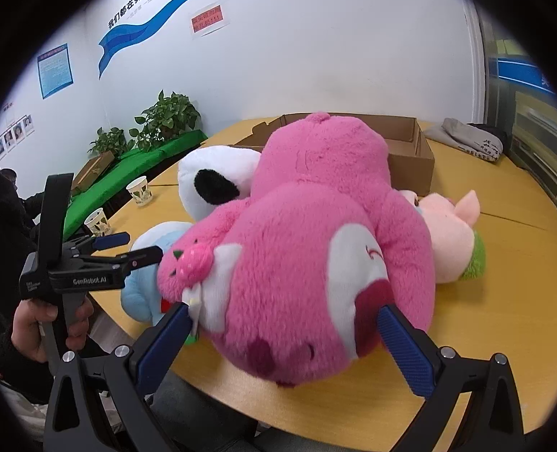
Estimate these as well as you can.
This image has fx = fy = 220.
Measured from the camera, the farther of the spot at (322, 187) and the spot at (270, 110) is the spot at (270, 110).
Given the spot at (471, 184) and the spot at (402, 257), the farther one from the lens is the spot at (471, 184).
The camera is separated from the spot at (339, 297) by 11.0 cm.
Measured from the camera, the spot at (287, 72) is 96.3 cm away.
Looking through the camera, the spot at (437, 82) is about 67.4 cm away.
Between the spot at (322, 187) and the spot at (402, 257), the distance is 8.0 cm.
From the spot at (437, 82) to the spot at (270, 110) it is 91.3 cm.
